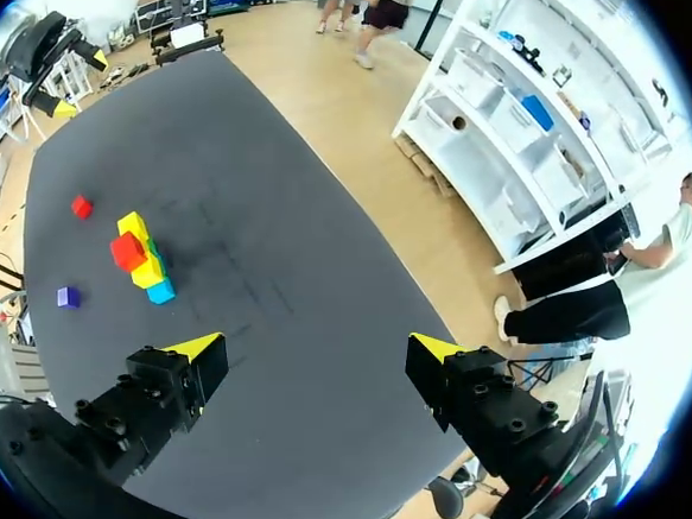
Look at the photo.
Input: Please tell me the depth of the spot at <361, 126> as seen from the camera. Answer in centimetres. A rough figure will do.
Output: Close to 148 centimetres.
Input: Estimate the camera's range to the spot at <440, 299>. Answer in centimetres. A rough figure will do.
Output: It's about 122 centimetres away.
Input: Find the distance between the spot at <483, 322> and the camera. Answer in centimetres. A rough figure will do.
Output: Maybe 124 centimetres.
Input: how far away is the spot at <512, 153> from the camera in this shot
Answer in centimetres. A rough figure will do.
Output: Approximately 94 centimetres.
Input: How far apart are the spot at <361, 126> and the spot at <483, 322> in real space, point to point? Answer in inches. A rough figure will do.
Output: Roughly 56 inches in a straight line.
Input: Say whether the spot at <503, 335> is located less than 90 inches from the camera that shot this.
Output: Yes
